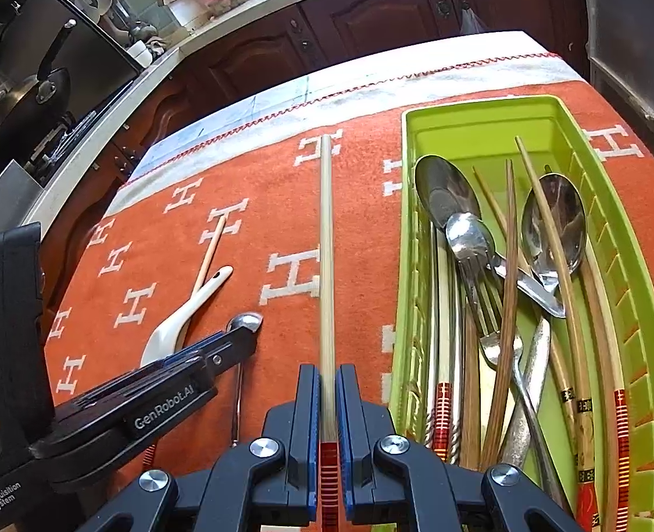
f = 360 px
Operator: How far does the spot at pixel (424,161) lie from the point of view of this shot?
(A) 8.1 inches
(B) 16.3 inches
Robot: (A)
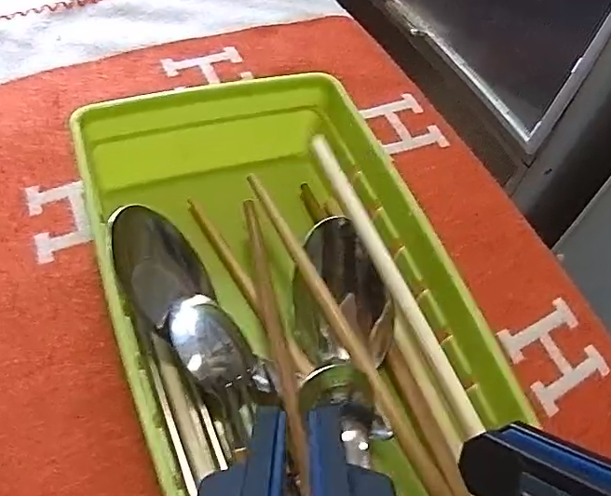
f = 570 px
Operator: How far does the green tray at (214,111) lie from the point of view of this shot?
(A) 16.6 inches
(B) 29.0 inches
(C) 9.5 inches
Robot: (C)
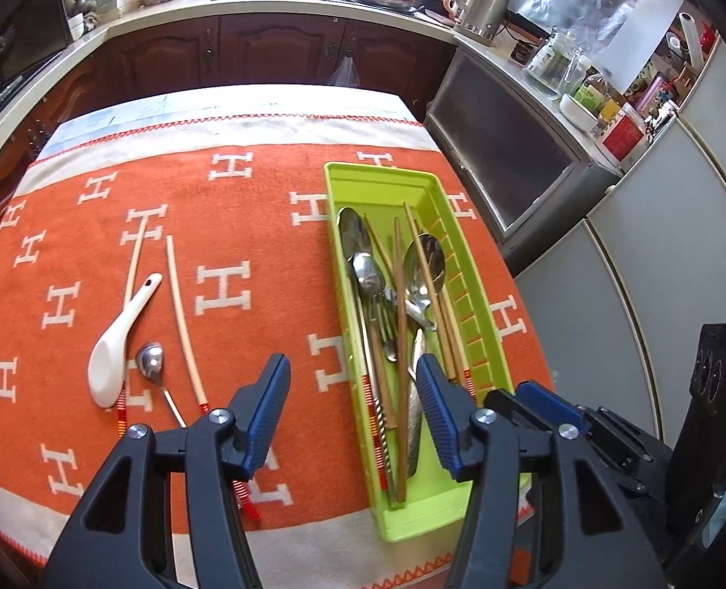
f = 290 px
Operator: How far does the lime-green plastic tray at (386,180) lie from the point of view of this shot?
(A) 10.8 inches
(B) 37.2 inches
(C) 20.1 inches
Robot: (A)
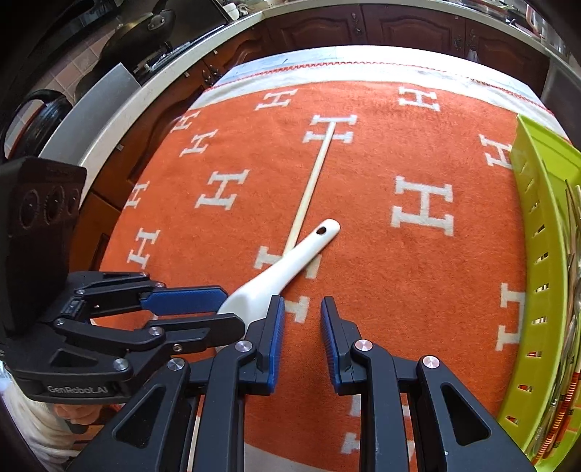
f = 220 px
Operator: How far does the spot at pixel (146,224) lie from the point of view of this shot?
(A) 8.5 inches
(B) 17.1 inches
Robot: (A)
